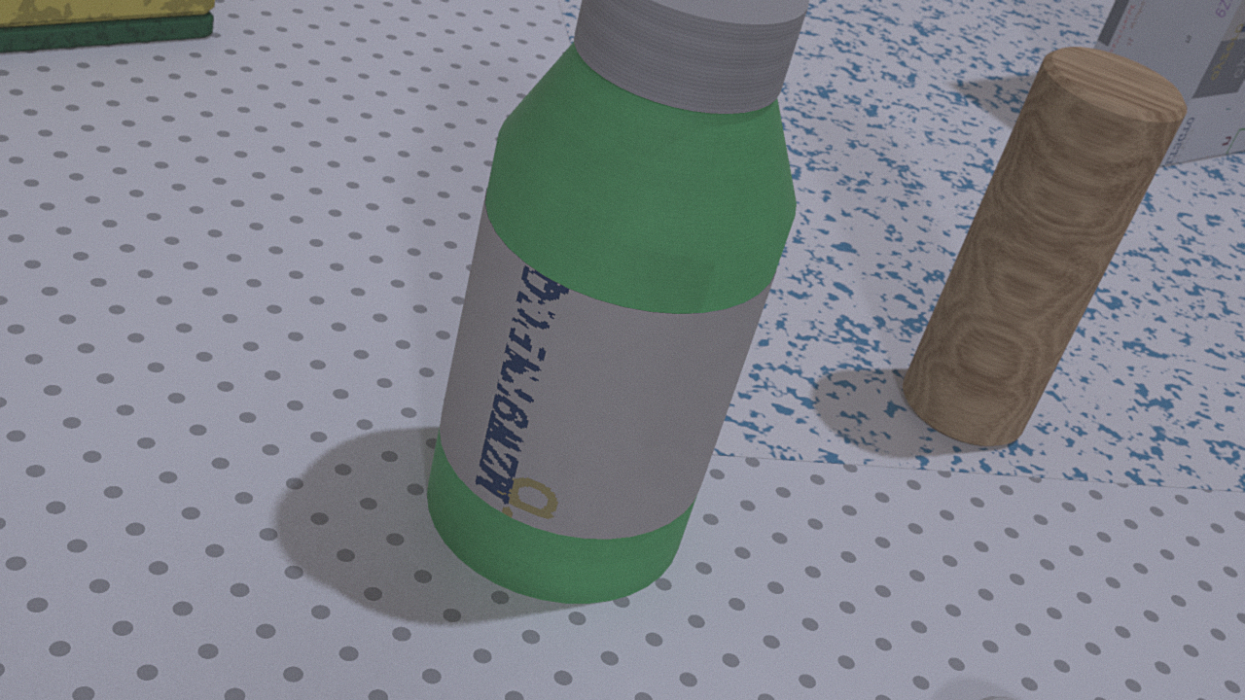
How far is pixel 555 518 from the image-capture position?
0.732 feet

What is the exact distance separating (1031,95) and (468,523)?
0.128 meters

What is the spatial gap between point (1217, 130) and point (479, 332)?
0.305m

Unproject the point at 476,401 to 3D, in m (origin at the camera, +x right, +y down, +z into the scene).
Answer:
(-0.022, 0.008, 0.221)

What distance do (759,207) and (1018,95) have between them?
27.8 centimetres

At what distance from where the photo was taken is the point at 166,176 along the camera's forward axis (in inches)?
12.07

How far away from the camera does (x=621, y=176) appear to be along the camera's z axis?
19.3 centimetres

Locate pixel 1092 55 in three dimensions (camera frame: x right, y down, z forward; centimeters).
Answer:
(8.7, -5.4, 26.6)

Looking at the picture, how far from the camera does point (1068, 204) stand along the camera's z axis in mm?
261

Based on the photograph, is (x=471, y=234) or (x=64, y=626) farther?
(x=471, y=234)

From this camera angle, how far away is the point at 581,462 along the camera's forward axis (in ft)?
0.709

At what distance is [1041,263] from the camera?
0.268 metres

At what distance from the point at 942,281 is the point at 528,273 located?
6.66 inches

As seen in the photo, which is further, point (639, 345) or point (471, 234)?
point (471, 234)

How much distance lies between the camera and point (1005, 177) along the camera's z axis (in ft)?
0.882

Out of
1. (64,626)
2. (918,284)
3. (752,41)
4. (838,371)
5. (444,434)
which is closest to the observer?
(752,41)

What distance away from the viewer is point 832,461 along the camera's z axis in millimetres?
280
